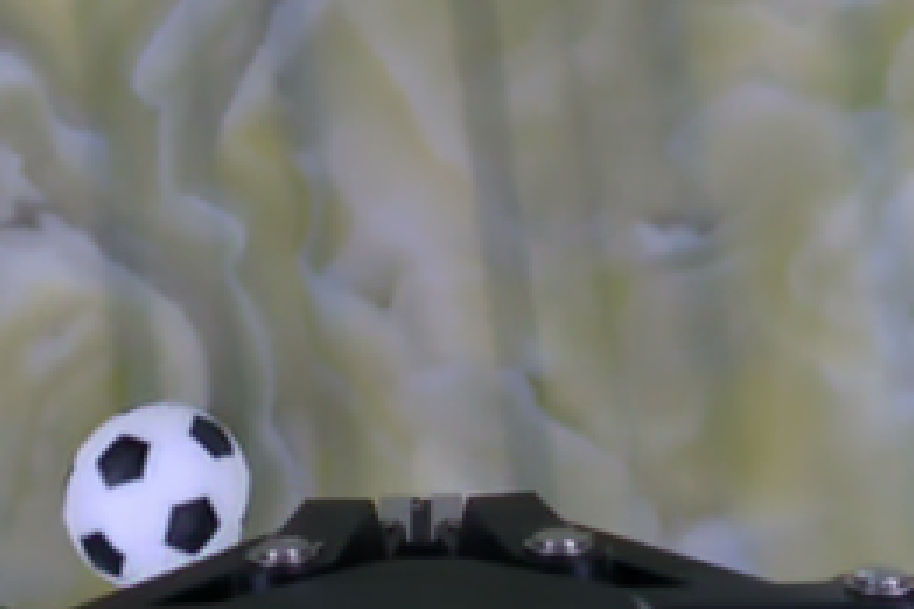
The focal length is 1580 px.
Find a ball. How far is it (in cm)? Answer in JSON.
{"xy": [159, 470], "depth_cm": 29.6}
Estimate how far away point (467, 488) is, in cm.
32.6
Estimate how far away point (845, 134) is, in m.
0.33
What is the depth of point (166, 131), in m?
0.33
